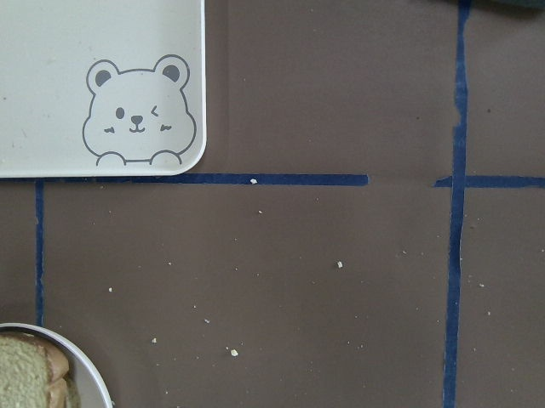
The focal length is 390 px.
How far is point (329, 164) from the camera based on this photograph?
0.345 m

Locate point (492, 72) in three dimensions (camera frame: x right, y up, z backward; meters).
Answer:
(0.177, 0.106, -0.318)

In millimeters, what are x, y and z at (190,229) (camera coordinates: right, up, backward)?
(-79, -25, -371)

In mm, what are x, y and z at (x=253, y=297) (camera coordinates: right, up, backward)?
(-19, -87, -361)

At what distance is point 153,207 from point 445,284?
271 mm

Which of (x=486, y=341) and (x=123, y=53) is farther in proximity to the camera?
(x=123, y=53)

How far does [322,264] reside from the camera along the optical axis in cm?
34.9

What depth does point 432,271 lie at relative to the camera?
33.1 cm

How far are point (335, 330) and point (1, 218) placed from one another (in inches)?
14.12

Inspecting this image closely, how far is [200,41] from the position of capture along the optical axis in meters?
0.363

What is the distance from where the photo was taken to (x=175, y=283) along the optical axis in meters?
0.376

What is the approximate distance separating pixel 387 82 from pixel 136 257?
0.923ft

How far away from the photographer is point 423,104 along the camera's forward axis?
0.329m

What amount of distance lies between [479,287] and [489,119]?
0.454 feet

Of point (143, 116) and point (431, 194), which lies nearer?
point (431, 194)

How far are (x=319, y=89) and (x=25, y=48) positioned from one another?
302 millimetres

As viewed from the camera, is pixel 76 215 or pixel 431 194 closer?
pixel 431 194

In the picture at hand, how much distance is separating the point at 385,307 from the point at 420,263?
4.8cm

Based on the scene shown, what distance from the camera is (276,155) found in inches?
13.92

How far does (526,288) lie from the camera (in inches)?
12.53

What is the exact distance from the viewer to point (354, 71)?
13.33 inches
